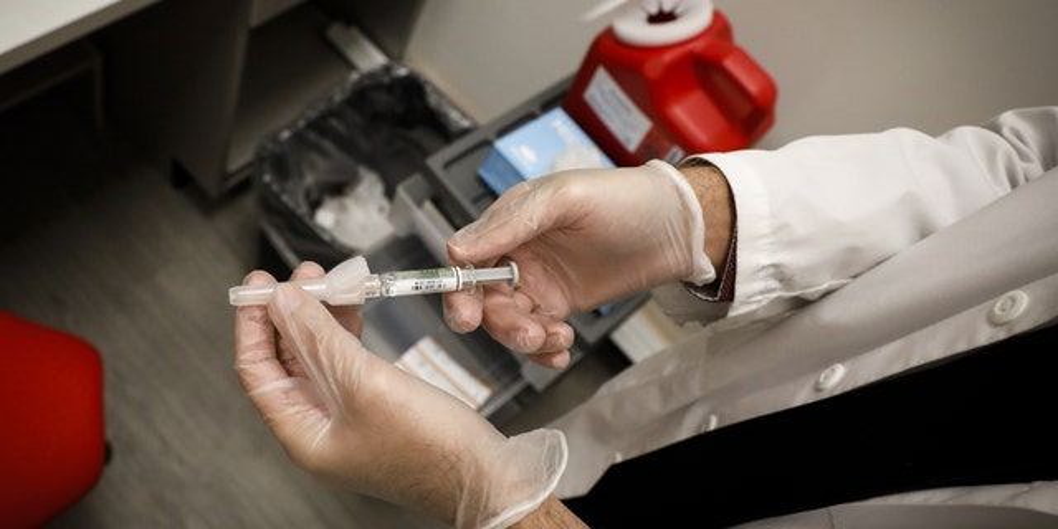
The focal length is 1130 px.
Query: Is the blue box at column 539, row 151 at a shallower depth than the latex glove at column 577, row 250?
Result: No
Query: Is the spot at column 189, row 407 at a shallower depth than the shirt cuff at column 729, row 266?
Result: No
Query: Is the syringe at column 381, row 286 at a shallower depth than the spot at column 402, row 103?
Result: Yes
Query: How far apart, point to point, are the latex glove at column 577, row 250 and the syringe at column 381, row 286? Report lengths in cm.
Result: The estimated distance from the syringe at column 381, row 286 to the latex glove at column 577, row 250 is 12.7 cm.
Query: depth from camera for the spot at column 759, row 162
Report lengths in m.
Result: The z-distance from the camera to the spot at column 759, row 162 is 0.652 m.
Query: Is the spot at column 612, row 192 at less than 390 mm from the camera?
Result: No
